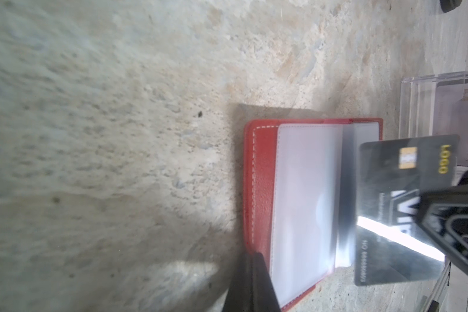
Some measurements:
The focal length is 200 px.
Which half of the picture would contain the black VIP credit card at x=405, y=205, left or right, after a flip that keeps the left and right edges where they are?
Right
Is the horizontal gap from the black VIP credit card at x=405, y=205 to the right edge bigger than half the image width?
No
